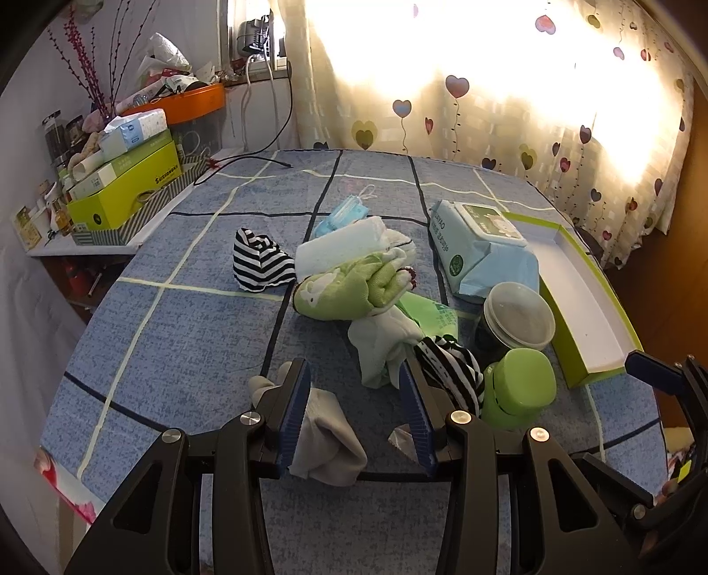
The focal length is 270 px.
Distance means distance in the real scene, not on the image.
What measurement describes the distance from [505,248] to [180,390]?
1.096 ft

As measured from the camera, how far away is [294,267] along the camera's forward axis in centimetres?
28.7

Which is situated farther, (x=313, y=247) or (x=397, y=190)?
(x=397, y=190)

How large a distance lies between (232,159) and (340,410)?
0.635 meters

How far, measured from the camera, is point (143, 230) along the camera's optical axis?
1.232 ft

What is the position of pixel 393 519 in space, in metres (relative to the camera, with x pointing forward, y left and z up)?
(0.140, -0.029, -0.153)

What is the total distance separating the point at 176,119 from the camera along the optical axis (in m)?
0.437

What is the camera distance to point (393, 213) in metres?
0.380

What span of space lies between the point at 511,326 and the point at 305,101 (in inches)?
23.96

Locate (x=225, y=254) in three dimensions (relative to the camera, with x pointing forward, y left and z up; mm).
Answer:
(317, 162, 54)

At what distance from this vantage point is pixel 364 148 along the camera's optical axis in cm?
59.6

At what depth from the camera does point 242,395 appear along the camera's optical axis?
201mm

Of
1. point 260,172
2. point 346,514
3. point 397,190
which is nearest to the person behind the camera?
point 346,514

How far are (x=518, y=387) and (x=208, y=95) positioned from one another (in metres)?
0.796

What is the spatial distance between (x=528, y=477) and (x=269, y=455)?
0.245 ft

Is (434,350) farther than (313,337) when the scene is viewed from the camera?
No

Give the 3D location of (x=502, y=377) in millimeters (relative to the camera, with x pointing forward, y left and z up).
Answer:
(160, -103, -55)

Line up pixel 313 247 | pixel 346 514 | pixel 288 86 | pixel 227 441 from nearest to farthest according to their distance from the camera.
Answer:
1. pixel 227 441
2. pixel 346 514
3. pixel 313 247
4. pixel 288 86

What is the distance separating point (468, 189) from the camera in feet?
1.567

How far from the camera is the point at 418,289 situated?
29.2 centimetres

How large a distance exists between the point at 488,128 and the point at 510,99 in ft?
0.374

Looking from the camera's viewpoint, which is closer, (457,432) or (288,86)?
(457,432)

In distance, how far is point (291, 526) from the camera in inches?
5.24
